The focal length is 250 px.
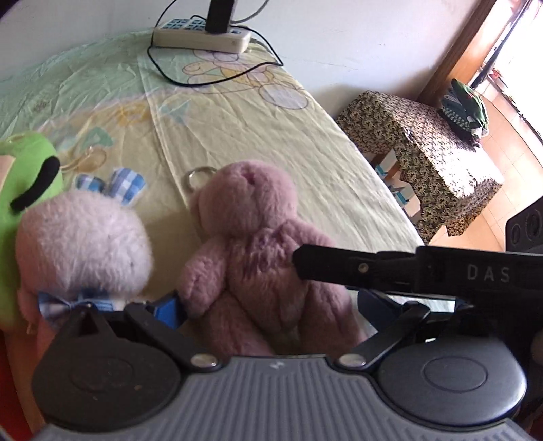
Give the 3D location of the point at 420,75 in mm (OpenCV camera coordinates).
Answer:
(608, -649, 824)

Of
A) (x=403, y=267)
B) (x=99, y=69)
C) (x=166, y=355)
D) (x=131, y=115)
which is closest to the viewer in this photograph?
(x=166, y=355)

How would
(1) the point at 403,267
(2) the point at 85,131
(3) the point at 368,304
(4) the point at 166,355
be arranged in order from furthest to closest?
(2) the point at 85,131, (3) the point at 368,304, (1) the point at 403,267, (4) the point at 166,355

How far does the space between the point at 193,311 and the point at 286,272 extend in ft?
0.165

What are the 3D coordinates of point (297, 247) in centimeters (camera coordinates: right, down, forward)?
(0.9, 1.1, 12.6)

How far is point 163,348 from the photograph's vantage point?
0.065 metres

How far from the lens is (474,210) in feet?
3.155

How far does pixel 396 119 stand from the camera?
2.203 feet

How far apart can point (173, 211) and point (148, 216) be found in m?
0.019

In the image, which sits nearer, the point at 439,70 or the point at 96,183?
the point at 96,183

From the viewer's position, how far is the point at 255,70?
0.323 metres

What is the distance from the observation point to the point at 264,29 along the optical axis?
0.475 meters

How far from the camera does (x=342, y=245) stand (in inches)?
7.87

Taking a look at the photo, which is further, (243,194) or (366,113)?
(366,113)

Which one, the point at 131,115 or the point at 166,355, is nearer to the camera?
the point at 166,355

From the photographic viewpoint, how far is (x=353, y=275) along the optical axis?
114 millimetres

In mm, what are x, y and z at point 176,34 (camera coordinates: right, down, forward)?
(-166, -306, 295)

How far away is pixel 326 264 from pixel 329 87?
791 mm

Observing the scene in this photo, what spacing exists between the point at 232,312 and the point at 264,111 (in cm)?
23.2

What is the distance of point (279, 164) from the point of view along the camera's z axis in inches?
8.98

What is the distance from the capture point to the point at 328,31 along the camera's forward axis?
538mm

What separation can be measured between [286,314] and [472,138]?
1157mm

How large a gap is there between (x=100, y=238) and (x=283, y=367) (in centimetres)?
8.6
